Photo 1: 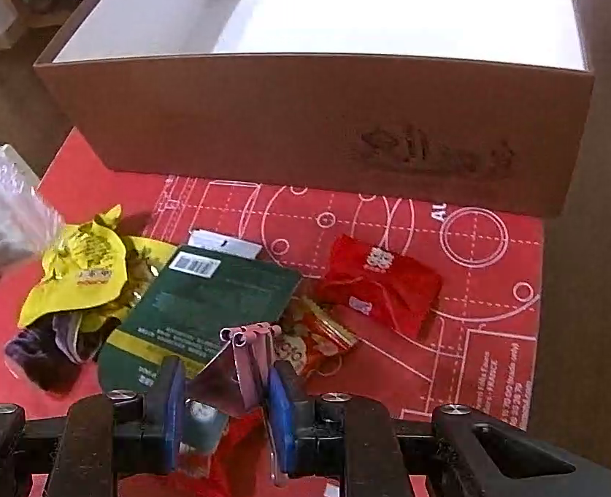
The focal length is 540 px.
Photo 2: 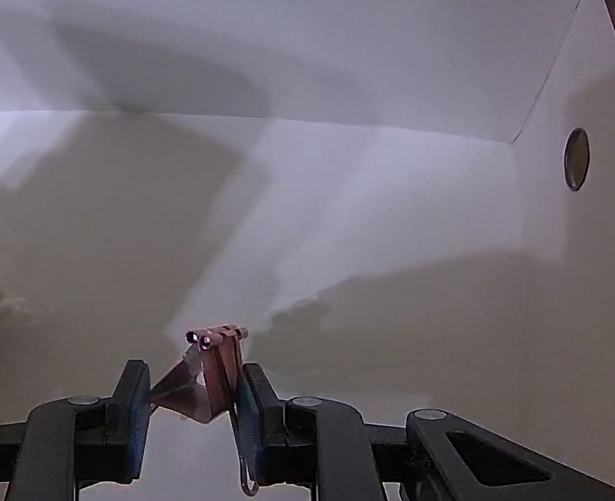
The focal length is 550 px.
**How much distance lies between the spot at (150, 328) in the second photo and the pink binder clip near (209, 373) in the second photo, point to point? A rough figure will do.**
4 in

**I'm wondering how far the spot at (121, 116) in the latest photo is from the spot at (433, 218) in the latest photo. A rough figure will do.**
6 in

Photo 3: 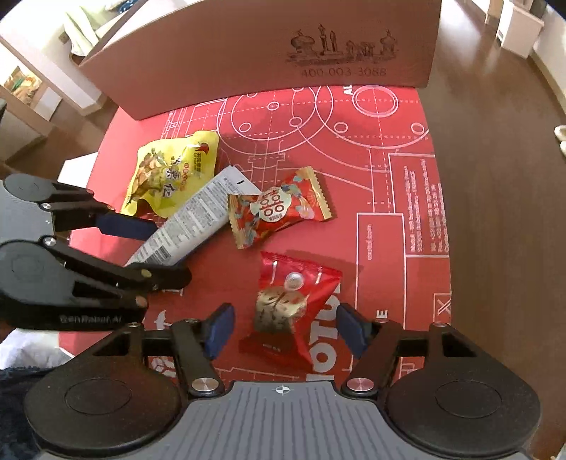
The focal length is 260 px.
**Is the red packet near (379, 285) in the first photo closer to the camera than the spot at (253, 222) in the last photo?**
no

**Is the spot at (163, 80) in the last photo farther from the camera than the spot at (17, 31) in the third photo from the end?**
no

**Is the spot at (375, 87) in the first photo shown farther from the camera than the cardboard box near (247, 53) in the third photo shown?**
yes

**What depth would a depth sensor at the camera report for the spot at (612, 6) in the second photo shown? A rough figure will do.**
5 in

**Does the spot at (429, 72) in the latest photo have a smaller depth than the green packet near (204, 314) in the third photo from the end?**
yes

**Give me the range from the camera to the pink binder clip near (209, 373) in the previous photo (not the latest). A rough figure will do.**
5 in

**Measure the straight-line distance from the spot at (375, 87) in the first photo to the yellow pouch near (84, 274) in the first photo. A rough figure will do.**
9 in

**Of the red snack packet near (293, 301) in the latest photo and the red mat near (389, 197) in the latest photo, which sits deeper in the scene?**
the red mat

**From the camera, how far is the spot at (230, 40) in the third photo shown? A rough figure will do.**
7 in

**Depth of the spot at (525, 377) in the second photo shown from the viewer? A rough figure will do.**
8 in

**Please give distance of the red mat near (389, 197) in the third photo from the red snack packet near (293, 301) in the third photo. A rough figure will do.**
4 in

